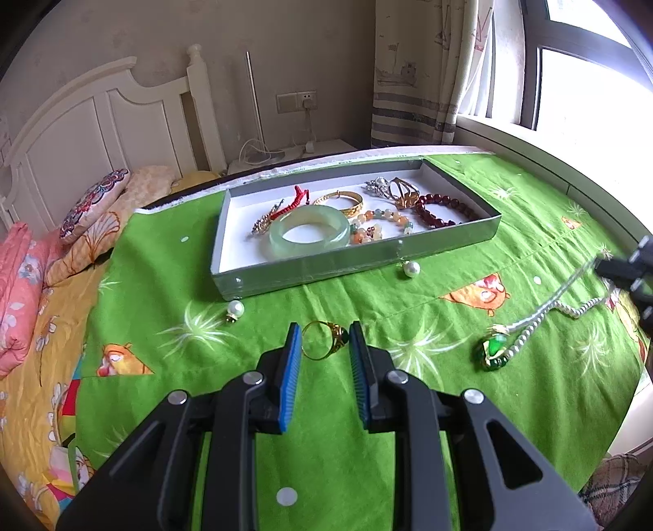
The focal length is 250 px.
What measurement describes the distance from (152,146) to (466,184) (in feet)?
3.66

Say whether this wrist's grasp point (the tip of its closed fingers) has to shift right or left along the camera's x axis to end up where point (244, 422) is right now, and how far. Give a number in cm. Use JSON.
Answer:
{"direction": "left", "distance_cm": 2.2}

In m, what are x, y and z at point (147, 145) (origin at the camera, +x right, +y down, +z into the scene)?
(-0.746, -0.518, 0.764)

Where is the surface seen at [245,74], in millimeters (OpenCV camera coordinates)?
(-325, -786, 755)

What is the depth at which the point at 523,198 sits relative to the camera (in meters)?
0.31

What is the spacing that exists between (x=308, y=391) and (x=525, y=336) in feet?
0.57

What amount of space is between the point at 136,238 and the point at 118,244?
0.149 ft

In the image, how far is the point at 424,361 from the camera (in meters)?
0.15

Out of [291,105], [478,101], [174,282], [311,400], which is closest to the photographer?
[311,400]

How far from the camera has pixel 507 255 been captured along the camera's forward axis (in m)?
0.22

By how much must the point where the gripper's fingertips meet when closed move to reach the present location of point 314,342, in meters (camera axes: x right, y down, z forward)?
(-0.008, 0.016, 0.041)

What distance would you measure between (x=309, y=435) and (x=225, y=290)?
0.420 ft

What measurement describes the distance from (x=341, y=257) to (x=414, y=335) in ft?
0.27

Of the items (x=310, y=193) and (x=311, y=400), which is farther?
(x=310, y=193)

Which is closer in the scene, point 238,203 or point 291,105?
point 238,203

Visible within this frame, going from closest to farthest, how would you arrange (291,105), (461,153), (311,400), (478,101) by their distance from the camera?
1. (311,400)
2. (461,153)
3. (478,101)
4. (291,105)

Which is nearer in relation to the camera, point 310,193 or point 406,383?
point 406,383

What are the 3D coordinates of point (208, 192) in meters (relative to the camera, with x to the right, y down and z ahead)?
(-0.196, -0.128, 0.377)

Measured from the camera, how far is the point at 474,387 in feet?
0.44

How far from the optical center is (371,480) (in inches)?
3.98

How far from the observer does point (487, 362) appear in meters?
0.14

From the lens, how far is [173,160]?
2.804ft

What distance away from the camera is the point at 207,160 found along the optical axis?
0.91 meters

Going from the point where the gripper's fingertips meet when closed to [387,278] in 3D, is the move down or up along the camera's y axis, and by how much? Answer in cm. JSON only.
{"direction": "up", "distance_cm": 2.7}

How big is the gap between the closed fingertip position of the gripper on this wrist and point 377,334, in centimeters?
5.7

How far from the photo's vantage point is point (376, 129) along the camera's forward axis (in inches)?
32.18

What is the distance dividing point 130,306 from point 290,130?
1008 millimetres
